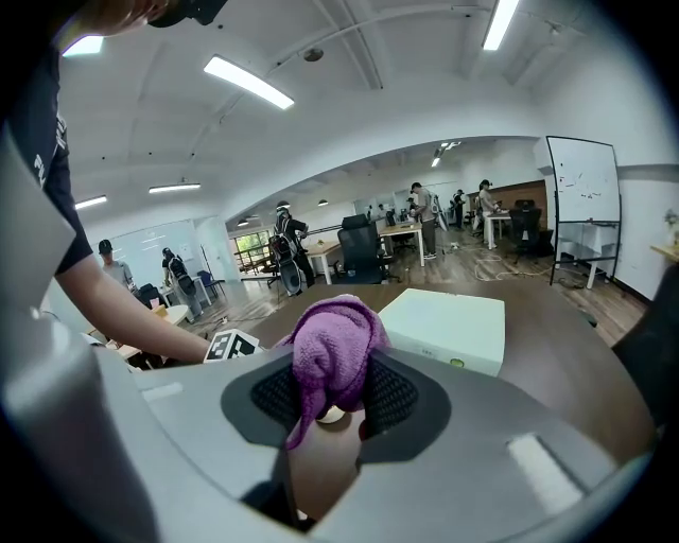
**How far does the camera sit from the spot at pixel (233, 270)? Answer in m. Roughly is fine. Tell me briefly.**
The spot at pixel (233, 270) sits about 4.7 m away.

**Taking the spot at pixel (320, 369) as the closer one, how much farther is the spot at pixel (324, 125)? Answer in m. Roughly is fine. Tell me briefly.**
2.4 m.

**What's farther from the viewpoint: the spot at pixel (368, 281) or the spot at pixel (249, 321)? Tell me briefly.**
The spot at pixel (249, 321) is farther.

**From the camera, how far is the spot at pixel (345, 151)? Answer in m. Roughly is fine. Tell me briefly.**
Roughly 2.6 m from the viewpoint.

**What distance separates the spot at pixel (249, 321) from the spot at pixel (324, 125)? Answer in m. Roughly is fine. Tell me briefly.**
They're about 3.8 m apart.

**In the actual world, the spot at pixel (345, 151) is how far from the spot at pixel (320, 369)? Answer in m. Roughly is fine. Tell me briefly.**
Straight line: 3.3 m.

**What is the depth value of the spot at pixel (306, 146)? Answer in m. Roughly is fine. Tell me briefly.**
About 2.8 m.

